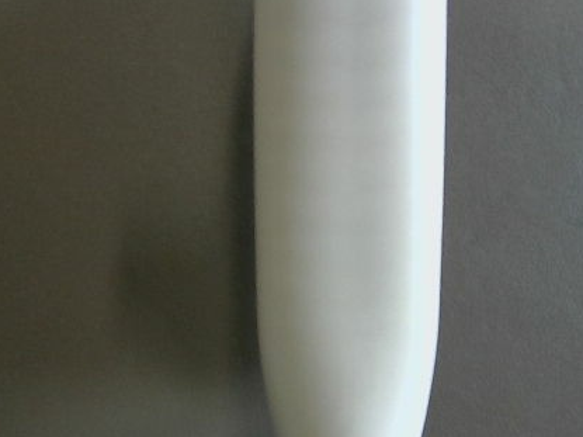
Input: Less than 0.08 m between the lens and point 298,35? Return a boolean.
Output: False
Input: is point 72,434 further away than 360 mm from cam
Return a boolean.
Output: False
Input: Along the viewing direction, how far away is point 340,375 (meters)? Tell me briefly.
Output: The depth of point 340,375 is 0.111 m.
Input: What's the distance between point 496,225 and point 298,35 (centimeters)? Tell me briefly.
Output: The vector from point 496,225 to point 298,35 has a length of 11.1 cm.
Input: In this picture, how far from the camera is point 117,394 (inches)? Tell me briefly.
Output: Measured from the camera, point 117,394 is 8.0 in away.
